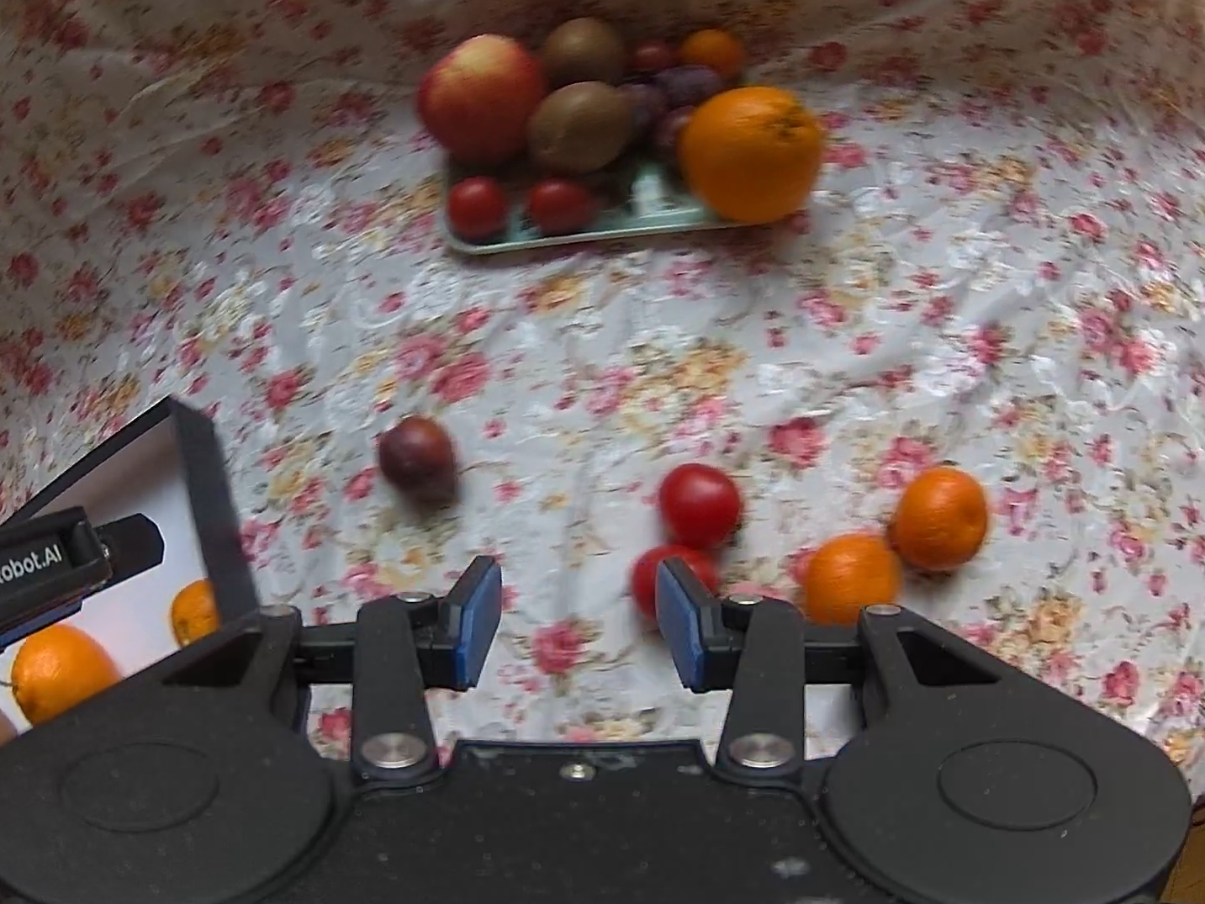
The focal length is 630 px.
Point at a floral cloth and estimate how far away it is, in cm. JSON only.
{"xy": [165, 166], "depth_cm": 33.6}
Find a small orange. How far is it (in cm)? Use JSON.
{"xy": [851, 573], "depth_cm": 21.1}
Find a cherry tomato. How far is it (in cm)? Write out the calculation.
Location: (697, 497)
Opposite edges: (685, 464), (715, 544)
Span in pixels = sqrt((715 - 685)^2 + (544 - 464)^2) = 85 px
Real span ≈ 3.3 cm
Depth = focal length * real span / span in pixels = 630 * 3.3 / 85 = 24.5 cm
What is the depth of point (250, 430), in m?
0.307
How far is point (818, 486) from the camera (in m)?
0.254
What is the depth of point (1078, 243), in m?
0.272
